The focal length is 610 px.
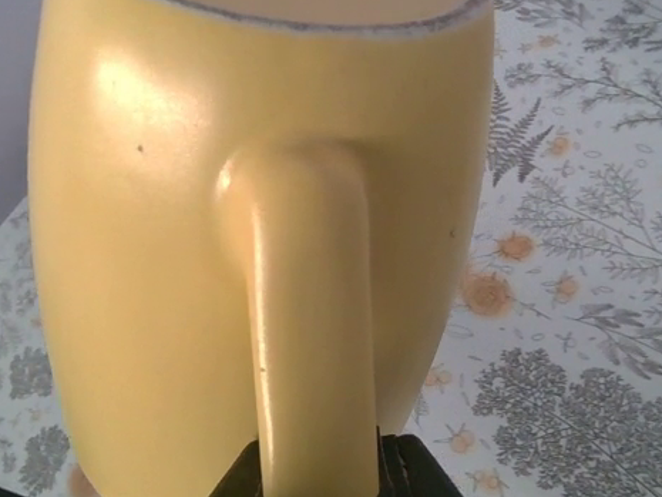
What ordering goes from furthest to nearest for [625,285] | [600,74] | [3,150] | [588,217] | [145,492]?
[3,150] > [600,74] > [588,217] > [625,285] > [145,492]

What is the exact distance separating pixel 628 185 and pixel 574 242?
0.051 m

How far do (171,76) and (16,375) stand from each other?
0.622 meters

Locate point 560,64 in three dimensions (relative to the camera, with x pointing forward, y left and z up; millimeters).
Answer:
(462, -173, 138)

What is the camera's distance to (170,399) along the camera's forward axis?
0.292 feet

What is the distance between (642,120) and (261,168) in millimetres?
417

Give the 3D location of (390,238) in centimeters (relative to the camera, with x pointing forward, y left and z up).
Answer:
(8.2, -0.8, 0.1)

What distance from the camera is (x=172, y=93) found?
0.069m

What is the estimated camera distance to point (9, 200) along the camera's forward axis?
2.526 feet

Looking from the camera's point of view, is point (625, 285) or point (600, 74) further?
point (600, 74)

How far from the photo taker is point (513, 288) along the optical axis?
0.410 metres

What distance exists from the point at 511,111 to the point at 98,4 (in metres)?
0.433

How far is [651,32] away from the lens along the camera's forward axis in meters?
0.439

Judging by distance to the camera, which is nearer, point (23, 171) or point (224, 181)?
point (224, 181)

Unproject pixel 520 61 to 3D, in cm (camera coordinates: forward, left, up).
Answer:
(47.9, -14.8, 14.6)

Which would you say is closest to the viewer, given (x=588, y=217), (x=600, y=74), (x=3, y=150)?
(x=588, y=217)

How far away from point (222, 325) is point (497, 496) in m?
0.334

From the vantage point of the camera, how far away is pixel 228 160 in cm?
7.1

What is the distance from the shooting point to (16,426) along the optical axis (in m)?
0.569

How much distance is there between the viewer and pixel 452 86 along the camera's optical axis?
0.080 metres

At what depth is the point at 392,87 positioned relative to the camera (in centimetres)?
7.4

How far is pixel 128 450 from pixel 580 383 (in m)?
0.330

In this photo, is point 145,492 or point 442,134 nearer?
point 442,134
